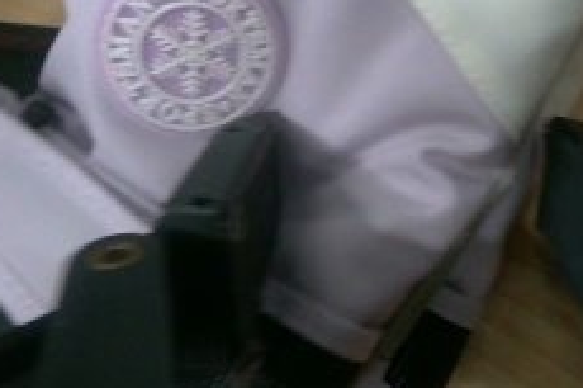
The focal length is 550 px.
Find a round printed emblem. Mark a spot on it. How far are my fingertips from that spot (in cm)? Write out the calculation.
Where the fingertips would meet: pixel (400, 166), depth ≈ 11.2 cm
Round printed emblem: pixel (191, 39), depth ≈ 9.9 cm
Forward = object depth - fingertip depth = 9.9 - 11.2 = -1.3 cm
Right of the fingertips ≈ -3.8 cm
Down from the fingertips ≈ -2.3 cm
Total distance = √(forward² + right² + down²) = √((-1.3)² + (-3.8)² + (-2.3)²) = 4.6 cm
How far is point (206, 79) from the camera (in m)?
0.100
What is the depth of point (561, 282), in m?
0.111
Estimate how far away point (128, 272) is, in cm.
6.2
